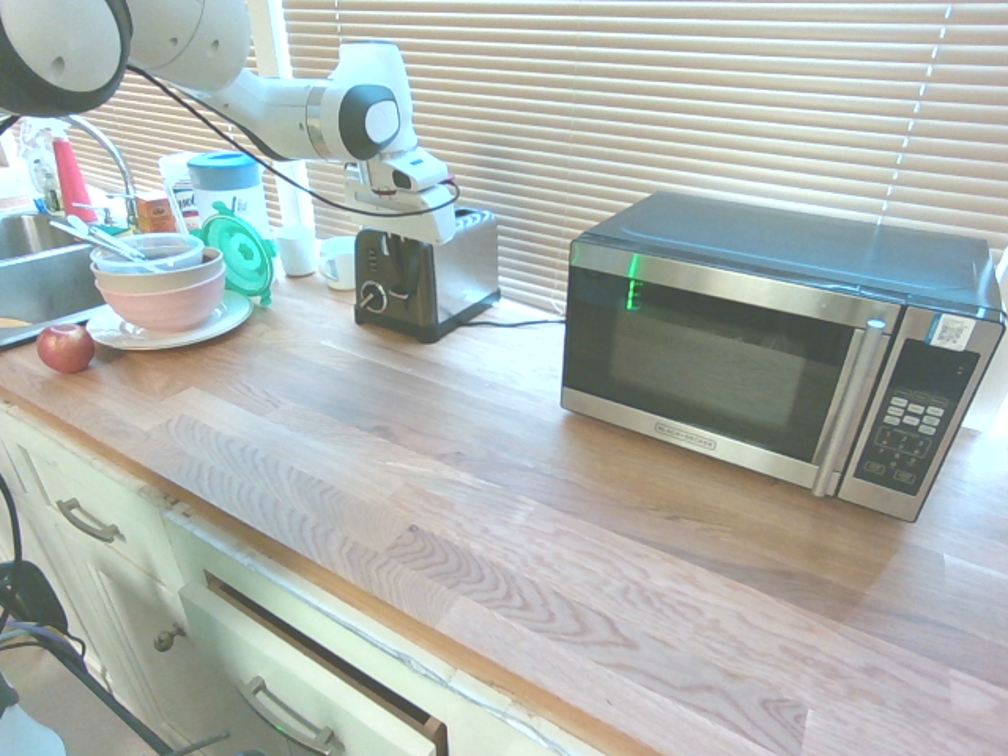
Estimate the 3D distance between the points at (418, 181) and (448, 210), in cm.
5.8
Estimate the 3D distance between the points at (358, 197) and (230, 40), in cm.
40.0
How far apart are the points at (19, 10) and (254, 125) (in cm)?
40.2
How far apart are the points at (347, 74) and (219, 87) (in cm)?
19.9
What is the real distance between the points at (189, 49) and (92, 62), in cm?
14.3
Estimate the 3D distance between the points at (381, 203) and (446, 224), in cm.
11.8
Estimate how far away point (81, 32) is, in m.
0.37
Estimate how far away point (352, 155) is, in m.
0.73
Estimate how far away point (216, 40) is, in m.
0.52
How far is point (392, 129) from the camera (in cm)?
76.0
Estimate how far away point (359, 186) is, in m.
0.91
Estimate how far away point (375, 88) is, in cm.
72.8
